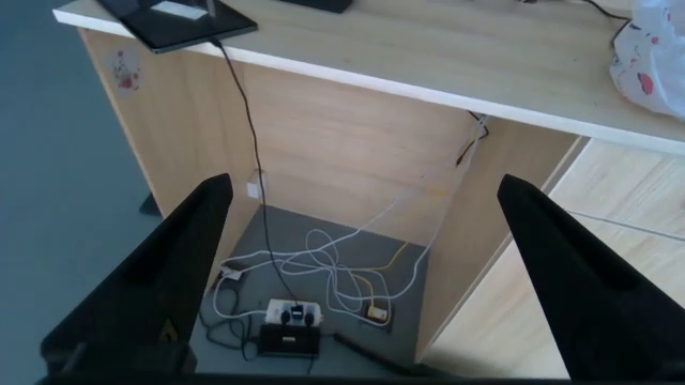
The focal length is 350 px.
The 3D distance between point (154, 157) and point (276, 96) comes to 1.3 ft.
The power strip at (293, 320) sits 3.9 ft from the camera.
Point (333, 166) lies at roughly 4.0 ft from the camera.
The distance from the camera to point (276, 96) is 3.5 ft.
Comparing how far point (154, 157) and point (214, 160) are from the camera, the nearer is point (154, 157).
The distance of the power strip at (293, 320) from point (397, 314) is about 1.2 ft.
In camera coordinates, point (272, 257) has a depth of 4.5 ft.
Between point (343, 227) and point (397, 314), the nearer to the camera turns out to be point (397, 314).
